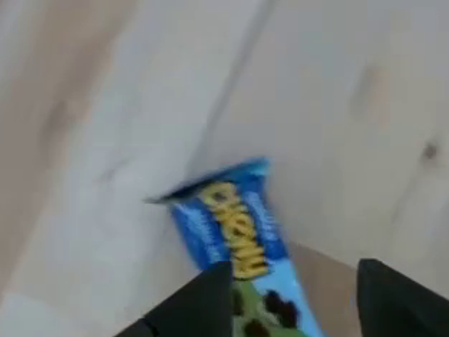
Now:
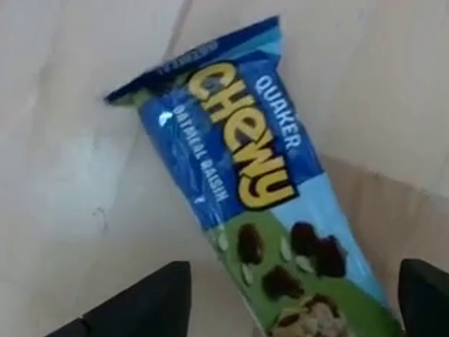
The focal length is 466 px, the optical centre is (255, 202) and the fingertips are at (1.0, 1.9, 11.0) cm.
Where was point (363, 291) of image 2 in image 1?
out of view
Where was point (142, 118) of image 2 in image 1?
[171, 214]
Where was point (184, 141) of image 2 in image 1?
[199, 232]
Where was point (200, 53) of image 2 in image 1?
[212, 176]
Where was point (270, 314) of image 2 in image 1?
out of view
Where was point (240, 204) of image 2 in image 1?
[232, 276]
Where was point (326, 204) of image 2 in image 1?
[289, 279]
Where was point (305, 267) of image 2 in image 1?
[272, 320]
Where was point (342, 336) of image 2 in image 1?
out of view
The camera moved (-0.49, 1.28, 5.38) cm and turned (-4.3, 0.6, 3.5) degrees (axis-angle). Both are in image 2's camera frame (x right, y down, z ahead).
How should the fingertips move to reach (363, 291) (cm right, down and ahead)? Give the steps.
In image 1: out of view, so can't triangulate
Depth by eye ≈ 10.0 cm
Right of the camera = (x − centre x) × depth ÷ focal length = (363 − 255) × 10.0 ÷ 466 = 2.3 cm
Down from the camera = (y − centre y) × depth ÷ focal length = (291 − 202) × 10.0 ÷ 466 = 1.9 cm
Offset = (right, down, depth) − fingertips = (2.3, 1.9, 10.0) − (1.0, 1.9, 11.0) = (1.3, 0.0, -1.0) cm
Between the fingers? yes
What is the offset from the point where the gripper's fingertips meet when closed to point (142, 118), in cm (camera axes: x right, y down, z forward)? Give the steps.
In image 1: (171, 214)
Lens distortion: small
Without the rotation = (171, 214) rotated by (4.3, -0.6, -3.5) degrees = (166, 184)
Disparity in y = 184 − 118 = 66 px
Pixels from centre = 184 − 202 = -18 px
Depth = (focal length × move down − pixels from centre × move ahead) ÷ disparity = (466 × 1.28 − (-18) × 5.38) ÷ 66 = (596.48 − (-96.84)) ÷ 66 = 693.32 ÷ 66 = 10.5 cm
Right of the camera = (x − centre x) × depth ÷ focal length = (142 − 255) × 10.5 ÷ 466 = -2.5 cm
Down from the camera = (y − centre y) × depth ÷ focal length = (118 − 202) × 10.5 ÷ 466 = -1.9 cm
Offset = (right, down, depth) − fingertips = (-2.5, -1.9, 10.5) − (1.0, 1.9, 11.0) = (-3.5, -3.8, -0.5) cm
Between the fingers? no
